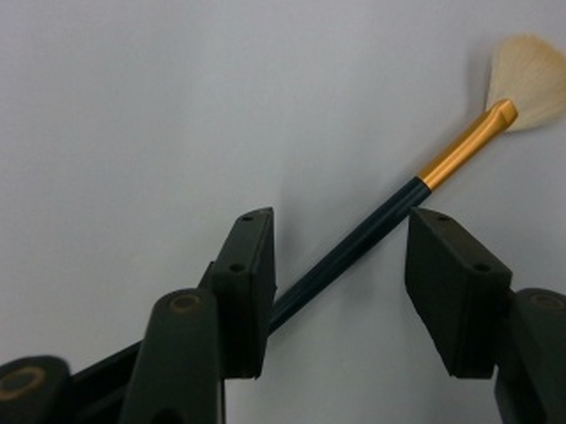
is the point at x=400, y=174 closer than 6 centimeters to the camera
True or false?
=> false
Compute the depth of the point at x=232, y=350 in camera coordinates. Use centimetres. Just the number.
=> 7.6
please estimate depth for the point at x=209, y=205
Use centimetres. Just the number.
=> 13.0
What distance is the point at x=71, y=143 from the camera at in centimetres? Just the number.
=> 13.2
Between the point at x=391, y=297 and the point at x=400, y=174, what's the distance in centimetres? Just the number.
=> 4.2
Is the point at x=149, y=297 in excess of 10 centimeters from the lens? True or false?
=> true
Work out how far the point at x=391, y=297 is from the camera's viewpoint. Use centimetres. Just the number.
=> 12.7
